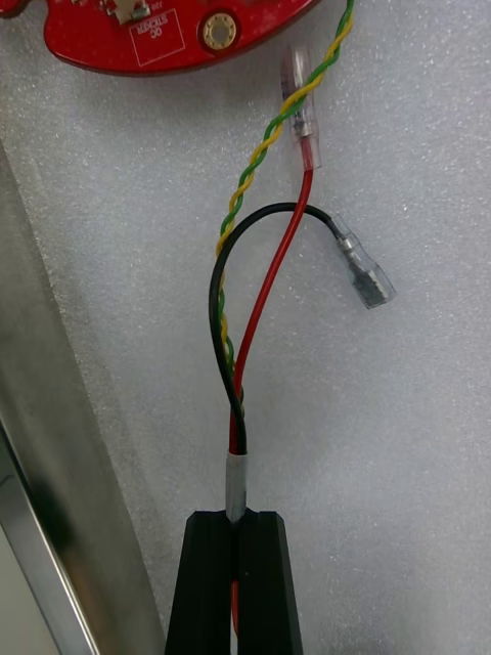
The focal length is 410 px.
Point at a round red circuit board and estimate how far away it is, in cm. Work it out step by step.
Position in the image: (130, 37)
Endpoints: (45, 36), (266, 36)
Size in the image = 266 - 45 = 221 px
Actual size ≈ 4.2 cm
Depth = focal length * actual size / size in the image = 410 * 4.2 / 221 = 7.8 cm
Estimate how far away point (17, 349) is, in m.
0.094
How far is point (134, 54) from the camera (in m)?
0.075
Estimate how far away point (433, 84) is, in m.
0.083
